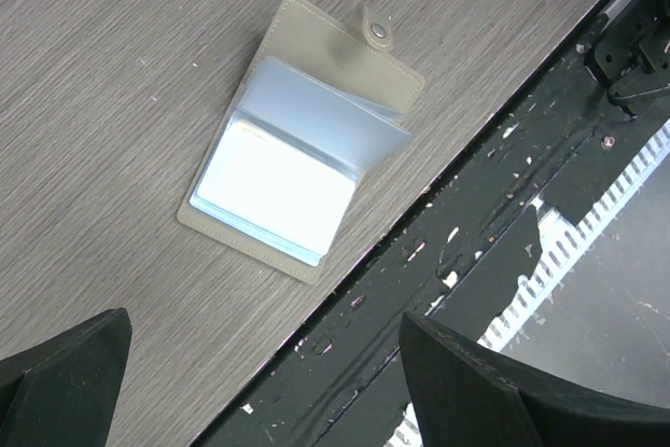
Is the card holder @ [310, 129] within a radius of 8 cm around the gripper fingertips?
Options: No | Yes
No
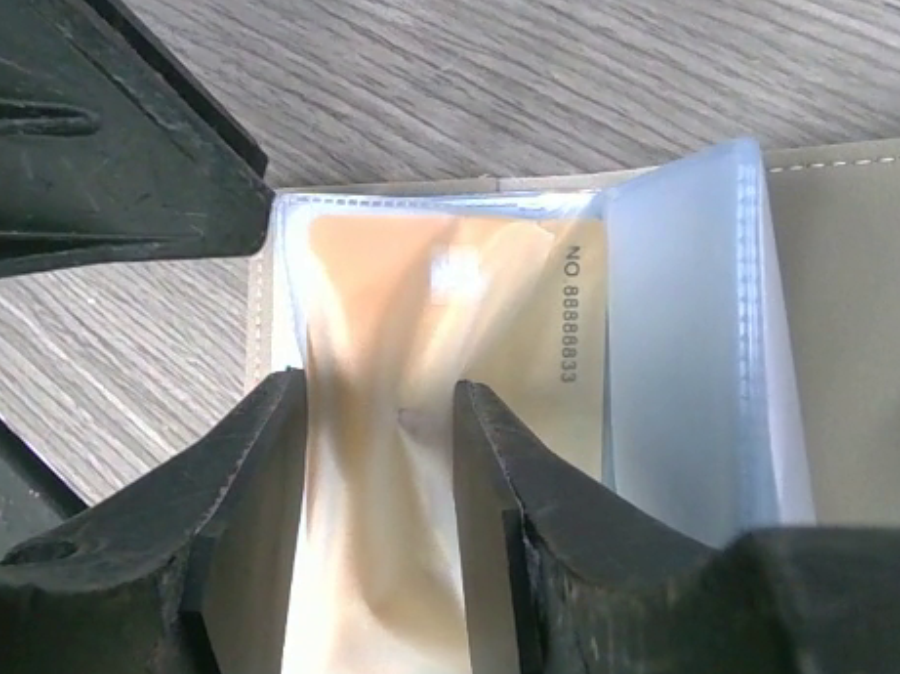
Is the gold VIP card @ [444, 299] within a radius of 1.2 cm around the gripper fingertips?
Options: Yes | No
No
